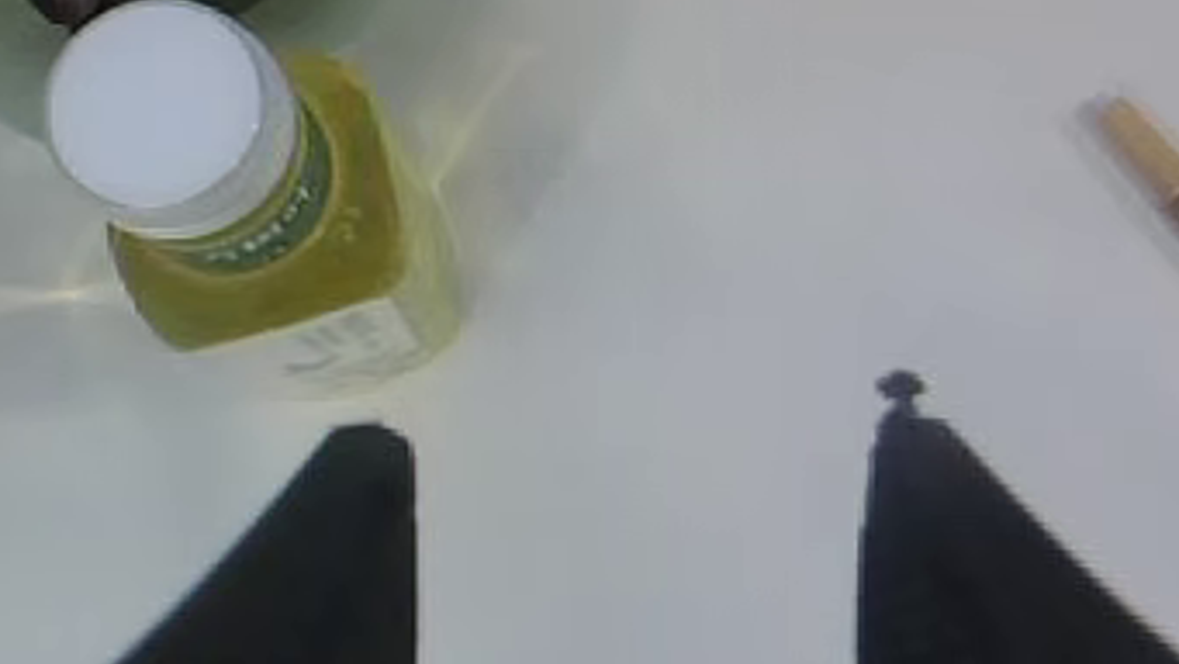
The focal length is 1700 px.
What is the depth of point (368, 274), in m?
0.36
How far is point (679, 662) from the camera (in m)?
0.46
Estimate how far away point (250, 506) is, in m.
0.47
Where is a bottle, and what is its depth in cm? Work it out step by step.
Pixel: (278, 229)
Opposite edges: (118, 266), (381, 125)
Apparent size = sqrt((381 - 118)^2 + (266 - 125)^2) = 298 px
True size: about 6.1 cm
Depth = focal length * true size / apparent size = 1700 * 6.1 / 298 = 34.8 cm
